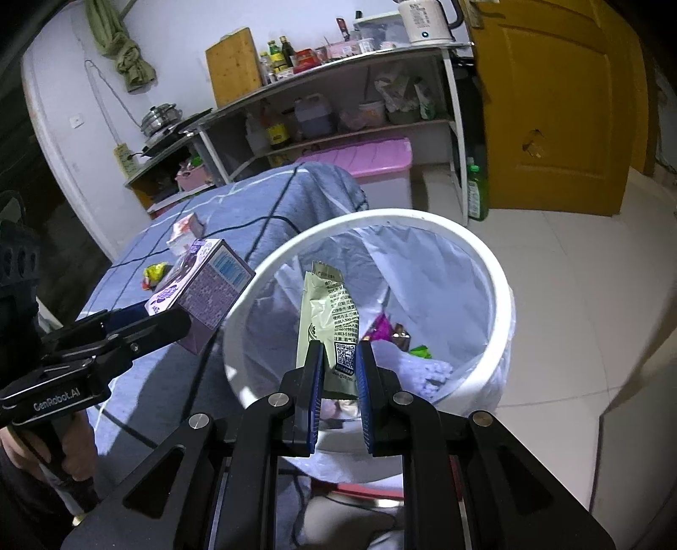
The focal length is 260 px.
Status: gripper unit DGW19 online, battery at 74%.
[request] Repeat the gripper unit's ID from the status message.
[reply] The gripper unit's ID is DGW19.
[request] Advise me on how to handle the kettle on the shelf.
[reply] Lift it upright by its handle.
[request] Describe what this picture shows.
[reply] A black gripper holds a pale green wrapper over a lined white bin, with a second gripper holding a purple box beside a cloth-covered surface, and cluttered shelves and a yellow-brown door behind.
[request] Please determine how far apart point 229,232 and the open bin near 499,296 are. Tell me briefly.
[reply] Taking depth into account, point 229,232 and the open bin near 499,296 are 35.0 centimetres apart.
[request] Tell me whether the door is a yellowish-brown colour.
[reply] Yes, the door is yellowish-brown.
